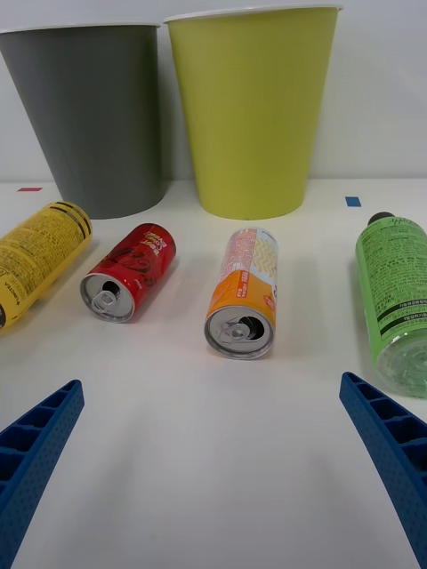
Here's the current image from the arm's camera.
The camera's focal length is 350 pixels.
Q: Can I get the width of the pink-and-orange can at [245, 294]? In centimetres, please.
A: I'd estimate 4.8 cm.
